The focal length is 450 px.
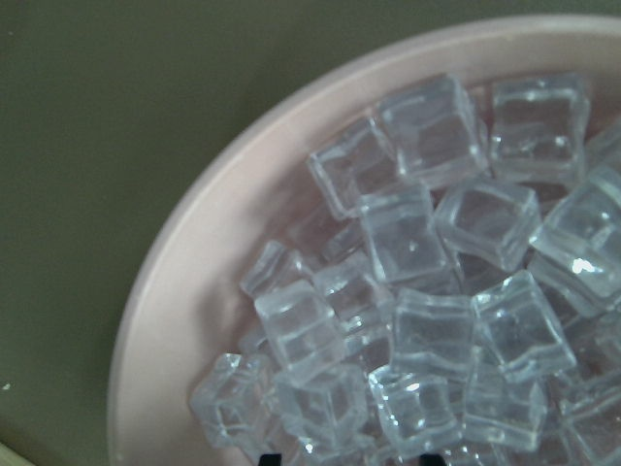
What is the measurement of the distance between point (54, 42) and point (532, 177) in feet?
0.660

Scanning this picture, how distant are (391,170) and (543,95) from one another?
4.3cm

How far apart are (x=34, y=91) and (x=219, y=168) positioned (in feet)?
0.504

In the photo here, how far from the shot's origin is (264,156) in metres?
0.111

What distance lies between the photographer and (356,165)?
0.421ft

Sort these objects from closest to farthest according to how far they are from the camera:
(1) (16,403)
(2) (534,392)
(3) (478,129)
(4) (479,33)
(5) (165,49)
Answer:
(4) (479,33), (3) (478,129), (2) (534,392), (5) (165,49), (1) (16,403)

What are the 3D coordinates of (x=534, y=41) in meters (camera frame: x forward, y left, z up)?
(0.096, -0.048, 0.041)

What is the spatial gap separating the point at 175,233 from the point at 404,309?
7.5 cm

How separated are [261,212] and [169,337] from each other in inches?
1.91

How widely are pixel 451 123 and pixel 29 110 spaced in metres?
0.188

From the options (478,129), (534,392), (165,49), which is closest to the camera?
(478,129)

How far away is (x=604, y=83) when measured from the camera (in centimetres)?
11.0

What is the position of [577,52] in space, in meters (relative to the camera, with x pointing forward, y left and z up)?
(0.100, -0.060, 0.040)

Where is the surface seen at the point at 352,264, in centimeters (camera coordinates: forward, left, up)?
(13.9, -1.3, -1.0)

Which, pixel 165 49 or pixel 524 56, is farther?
pixel 165 49

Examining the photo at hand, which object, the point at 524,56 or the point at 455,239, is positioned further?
the point at 455,239

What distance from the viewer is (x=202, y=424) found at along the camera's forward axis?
146 millimetres

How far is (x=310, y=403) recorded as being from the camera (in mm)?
150

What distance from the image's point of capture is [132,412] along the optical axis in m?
0.116

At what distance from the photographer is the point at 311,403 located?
0.493ft

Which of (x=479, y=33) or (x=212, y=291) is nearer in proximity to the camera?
(x=479, y=33)

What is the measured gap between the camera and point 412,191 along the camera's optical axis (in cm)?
12.4

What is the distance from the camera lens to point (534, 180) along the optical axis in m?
0.122
